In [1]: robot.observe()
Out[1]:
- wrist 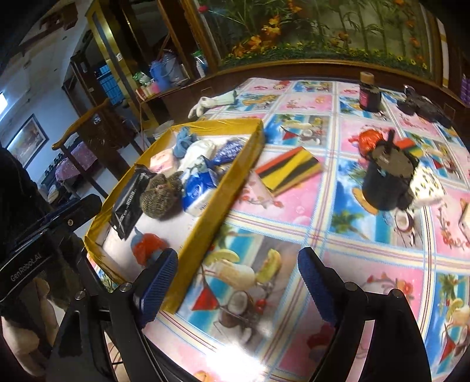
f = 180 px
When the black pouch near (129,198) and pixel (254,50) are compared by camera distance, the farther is pixel (254,50).
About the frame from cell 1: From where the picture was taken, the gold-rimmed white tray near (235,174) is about 25.5 centimetres away.
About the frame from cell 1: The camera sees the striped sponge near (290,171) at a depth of 26.5 centimetres.
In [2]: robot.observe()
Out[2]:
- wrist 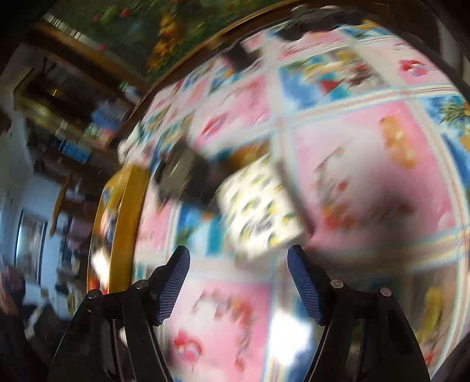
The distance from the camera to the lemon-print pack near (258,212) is 13.8 centimetres.
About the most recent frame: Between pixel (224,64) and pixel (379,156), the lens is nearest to pixel (379,156).
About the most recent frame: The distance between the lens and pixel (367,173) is 12.0 centimetres.
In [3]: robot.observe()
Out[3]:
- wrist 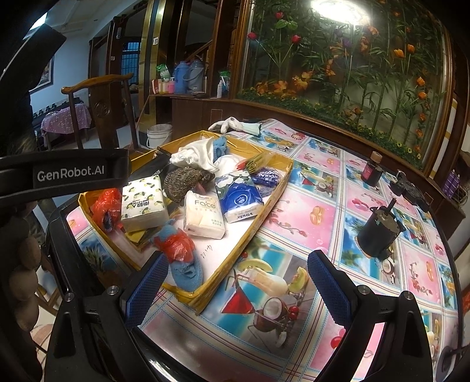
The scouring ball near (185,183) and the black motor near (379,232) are 29.6 centimetres apart.
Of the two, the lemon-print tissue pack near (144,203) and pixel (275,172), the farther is pixel (275,172).
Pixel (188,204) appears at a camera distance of 22.8 centimetres.
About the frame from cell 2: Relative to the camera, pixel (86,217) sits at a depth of 89.5 centimetres.
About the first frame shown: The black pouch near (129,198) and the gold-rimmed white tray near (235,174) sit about 19.1 centimetres from each other.
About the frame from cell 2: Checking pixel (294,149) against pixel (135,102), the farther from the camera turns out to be pixel (135,102).
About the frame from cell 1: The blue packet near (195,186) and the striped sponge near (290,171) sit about 14.2 centimetres from each other.
